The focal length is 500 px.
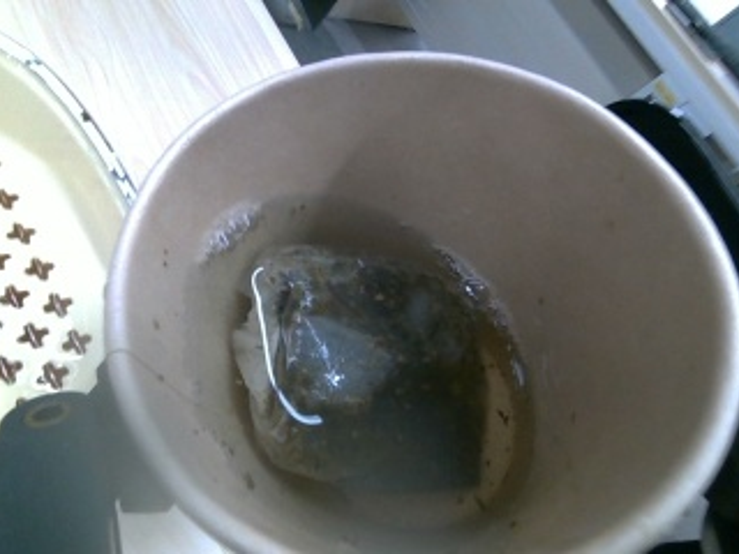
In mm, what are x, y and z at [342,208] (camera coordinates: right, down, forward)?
(-6, -15, 111)

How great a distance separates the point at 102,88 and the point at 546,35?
1.65 metres

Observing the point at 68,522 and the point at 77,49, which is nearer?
the point at 68,522

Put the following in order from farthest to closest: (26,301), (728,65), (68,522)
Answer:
1. (728,65)
2. (26,301)
3. (68,522)

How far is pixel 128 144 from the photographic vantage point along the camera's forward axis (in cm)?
30.0

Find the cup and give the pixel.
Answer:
(493, 162)

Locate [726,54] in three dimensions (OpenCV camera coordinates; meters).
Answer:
(0.854, -0.536, 1.256)

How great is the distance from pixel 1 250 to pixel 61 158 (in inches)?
1.29

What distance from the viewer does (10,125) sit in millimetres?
146

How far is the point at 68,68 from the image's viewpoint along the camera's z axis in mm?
300

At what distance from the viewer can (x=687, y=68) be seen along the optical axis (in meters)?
1.26

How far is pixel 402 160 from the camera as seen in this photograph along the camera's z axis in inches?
4.21

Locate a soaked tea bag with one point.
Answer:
(356, 370)

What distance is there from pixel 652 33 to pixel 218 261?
155.9 cm

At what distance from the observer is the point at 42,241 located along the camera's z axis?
145 millimetres

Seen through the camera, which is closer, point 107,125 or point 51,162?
point 51,162

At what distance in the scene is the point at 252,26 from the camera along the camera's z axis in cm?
43.0

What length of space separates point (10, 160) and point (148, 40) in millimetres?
248

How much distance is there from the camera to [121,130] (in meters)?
0.30
